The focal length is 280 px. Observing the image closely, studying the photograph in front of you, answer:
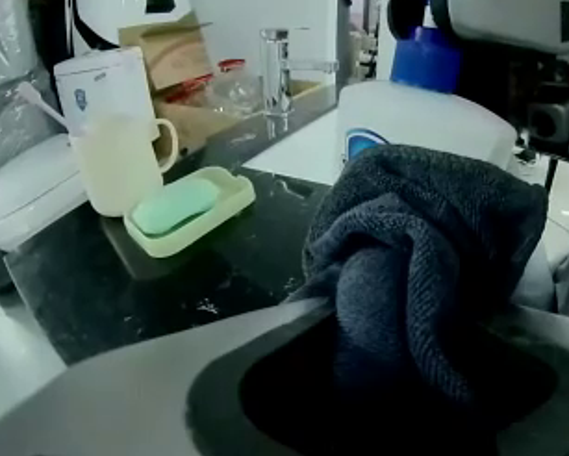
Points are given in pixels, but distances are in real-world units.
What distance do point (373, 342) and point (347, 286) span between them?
0.02 m

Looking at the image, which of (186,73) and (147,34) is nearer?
(147,34)

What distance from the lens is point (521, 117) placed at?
0.12 m

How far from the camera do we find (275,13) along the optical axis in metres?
1.08

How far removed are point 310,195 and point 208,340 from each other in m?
0.25

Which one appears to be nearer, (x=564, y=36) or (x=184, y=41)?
(x=564, y=36)

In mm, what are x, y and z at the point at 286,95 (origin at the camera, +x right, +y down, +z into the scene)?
(-8, -261, 534)

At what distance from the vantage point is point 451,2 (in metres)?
0.07

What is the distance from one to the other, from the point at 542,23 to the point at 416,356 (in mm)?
140

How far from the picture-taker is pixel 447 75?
0.09 meters

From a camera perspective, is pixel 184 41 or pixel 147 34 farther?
pixel 184 41

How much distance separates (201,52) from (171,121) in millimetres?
345

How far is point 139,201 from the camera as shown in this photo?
319 millimetres

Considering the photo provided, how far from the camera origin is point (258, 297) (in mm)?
221

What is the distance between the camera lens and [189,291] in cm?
23.4

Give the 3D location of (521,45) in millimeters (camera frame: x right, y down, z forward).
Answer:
(93, -74, 69)

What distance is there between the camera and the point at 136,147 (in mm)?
299

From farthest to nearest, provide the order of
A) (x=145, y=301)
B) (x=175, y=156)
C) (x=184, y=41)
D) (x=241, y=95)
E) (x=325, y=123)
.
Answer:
(x=241, y=95) → (x=184, y=41) → (x=325, y=123) → (x=175, y=156) → (x=145, y=301)

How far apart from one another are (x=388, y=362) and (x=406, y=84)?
10.1cm

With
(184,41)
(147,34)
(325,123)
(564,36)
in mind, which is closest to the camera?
(564,36)

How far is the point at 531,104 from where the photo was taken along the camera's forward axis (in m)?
0.11

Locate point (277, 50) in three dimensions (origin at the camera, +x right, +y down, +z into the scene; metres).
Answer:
(-0.034, -0.325, 0.474)

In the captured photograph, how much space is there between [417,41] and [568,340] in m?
0.12
